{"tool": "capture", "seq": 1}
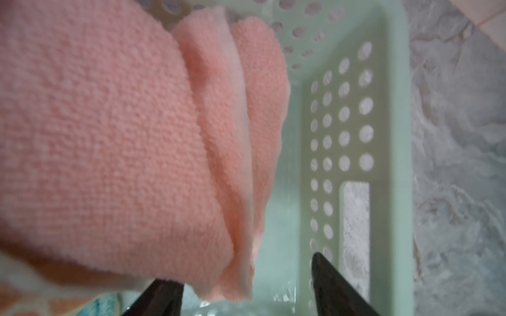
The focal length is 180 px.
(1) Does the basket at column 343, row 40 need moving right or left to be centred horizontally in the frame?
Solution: left
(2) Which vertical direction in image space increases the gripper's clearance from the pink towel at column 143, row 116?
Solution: down
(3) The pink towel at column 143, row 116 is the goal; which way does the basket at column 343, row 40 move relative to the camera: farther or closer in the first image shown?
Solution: closer
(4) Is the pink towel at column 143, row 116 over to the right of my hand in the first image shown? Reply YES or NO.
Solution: NO
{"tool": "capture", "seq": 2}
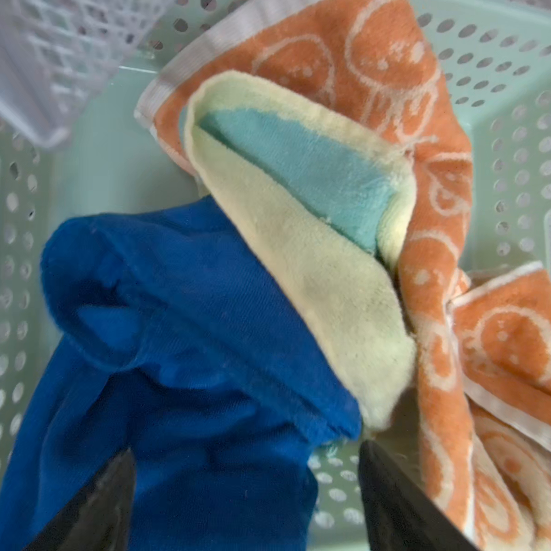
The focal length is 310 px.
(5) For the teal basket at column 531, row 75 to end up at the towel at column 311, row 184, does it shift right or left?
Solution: left
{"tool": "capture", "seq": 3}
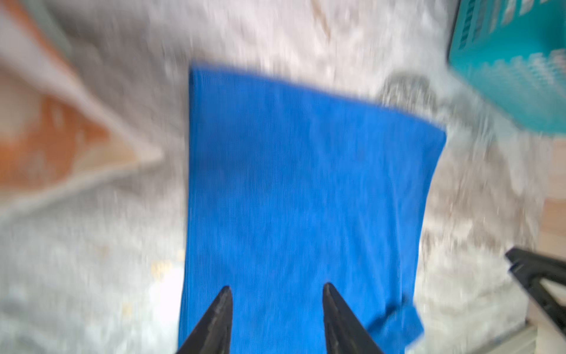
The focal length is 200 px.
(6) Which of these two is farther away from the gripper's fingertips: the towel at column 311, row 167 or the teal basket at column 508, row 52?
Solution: the teal basket
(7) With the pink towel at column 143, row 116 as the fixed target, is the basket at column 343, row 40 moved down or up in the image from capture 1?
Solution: down
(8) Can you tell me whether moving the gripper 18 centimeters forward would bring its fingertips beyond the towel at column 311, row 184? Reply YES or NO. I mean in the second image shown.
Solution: YES
